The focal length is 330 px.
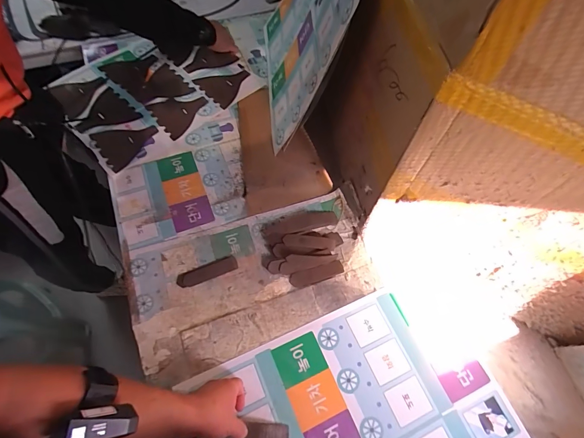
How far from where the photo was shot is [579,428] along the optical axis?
541 mm

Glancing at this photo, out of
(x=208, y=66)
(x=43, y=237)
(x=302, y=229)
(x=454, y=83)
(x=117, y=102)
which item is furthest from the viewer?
(x=208, y=66)

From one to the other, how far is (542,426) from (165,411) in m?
0.611

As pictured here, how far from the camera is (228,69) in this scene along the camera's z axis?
97.7 centimetres

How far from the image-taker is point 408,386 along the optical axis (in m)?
0.569

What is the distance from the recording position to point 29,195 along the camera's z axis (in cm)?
70.0

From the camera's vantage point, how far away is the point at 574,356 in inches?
22.42

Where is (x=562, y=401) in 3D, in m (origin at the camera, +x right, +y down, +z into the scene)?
(0.475, 0.320, 0.560)

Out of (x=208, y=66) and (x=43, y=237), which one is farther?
(x=208, y=66)

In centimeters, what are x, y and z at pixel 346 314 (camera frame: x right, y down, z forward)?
(10.5, 18.4, 62.7)

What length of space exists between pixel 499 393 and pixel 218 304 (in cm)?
53.0

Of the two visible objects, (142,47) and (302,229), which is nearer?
(302,229)

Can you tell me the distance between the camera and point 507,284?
57.6cm

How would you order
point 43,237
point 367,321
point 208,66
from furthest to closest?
point 208,66 > point 43,237 > point 367,321

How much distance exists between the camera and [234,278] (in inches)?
26.16

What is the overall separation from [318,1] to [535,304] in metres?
0.754

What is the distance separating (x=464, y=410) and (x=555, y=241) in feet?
1.048

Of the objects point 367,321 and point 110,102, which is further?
point 110,102

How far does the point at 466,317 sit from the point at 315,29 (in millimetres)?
655

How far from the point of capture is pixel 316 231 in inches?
28.11

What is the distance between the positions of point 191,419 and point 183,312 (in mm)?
222

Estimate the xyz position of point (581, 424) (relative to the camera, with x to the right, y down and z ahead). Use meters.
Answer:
(0.495, 0.351, 0.544)

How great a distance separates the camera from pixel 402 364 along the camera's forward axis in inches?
23.02
